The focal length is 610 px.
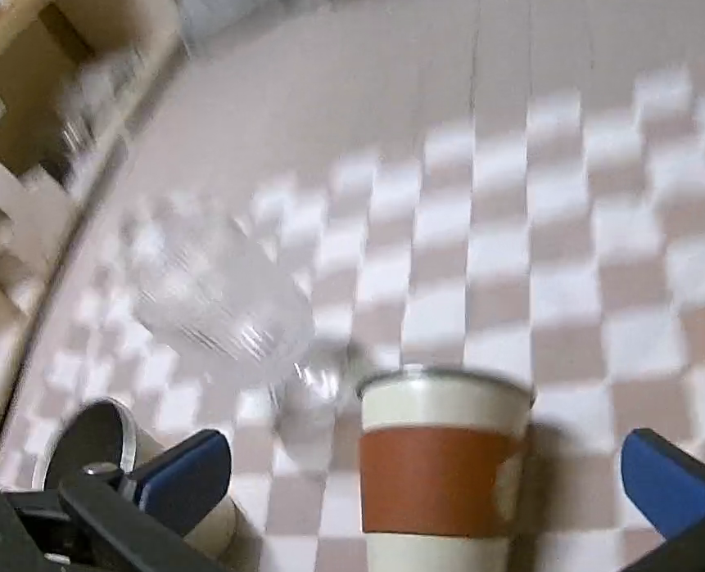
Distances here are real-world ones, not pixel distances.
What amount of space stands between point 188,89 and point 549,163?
72.9 cm

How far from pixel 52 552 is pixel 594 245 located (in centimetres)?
31.6

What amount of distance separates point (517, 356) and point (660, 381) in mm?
80

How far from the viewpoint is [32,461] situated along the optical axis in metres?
0.534

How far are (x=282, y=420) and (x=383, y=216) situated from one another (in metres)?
0.160

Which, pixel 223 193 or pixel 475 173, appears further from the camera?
pixel 223 193

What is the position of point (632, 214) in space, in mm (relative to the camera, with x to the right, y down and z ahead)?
(162, -42, 328)

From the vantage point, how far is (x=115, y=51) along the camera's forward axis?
116.1 centimetres

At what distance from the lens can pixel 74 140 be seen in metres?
0.899

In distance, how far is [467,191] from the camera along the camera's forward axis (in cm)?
40.6

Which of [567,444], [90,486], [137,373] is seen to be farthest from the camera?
[137,373]

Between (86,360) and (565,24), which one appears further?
(565,24)

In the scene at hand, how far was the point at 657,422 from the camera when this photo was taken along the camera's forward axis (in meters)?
0.258

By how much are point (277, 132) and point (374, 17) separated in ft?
0.773

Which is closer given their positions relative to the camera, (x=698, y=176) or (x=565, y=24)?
(x=698, y=176)

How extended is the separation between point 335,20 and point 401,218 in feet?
1.842

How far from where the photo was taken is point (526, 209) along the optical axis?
37.1 cm

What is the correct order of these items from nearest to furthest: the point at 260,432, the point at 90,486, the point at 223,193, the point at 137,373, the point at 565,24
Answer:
1. the point at 90,486
2. the point at 260,432
3. the point at 137,373
4. the point at 565,24
5. the point at 223,193

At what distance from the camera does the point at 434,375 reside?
23.7cm

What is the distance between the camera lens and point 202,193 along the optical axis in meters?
0.726

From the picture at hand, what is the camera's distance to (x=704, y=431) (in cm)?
24.2

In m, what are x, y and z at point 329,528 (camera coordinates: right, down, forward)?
(-0.015, 0.133, 0.318)

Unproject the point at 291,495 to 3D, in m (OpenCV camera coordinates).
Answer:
(-0.038, 0.122, 0.344)
